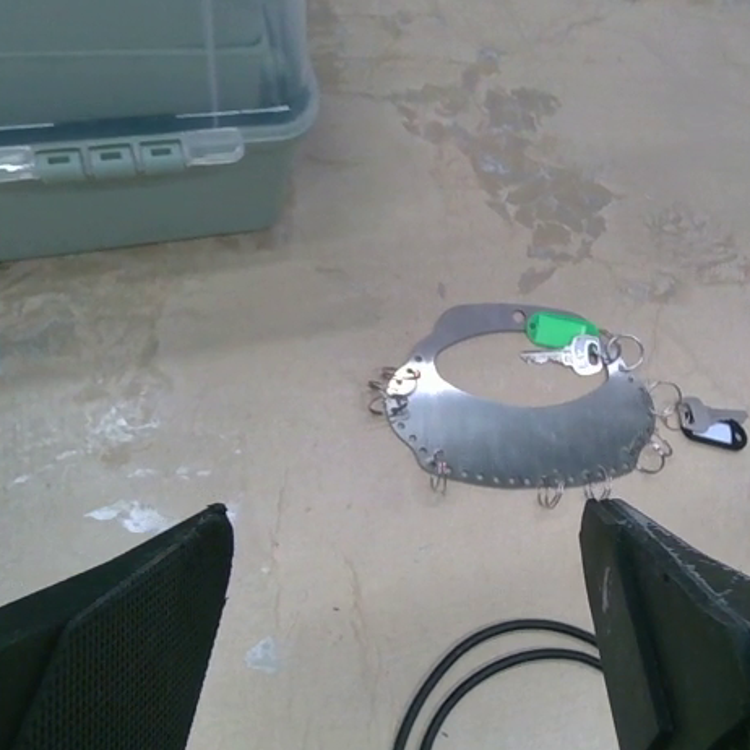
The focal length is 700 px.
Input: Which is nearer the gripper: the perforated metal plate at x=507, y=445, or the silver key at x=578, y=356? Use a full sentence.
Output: In the comparison of the perforated metal plate and the silver key at x=578, y=356, the gripper's nearest is the perforated metal plate.
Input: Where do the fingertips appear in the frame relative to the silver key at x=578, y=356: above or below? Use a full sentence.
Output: The fingertips appear below the silver key at x=578, y=356 in the frame.
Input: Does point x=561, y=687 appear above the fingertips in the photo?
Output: No.
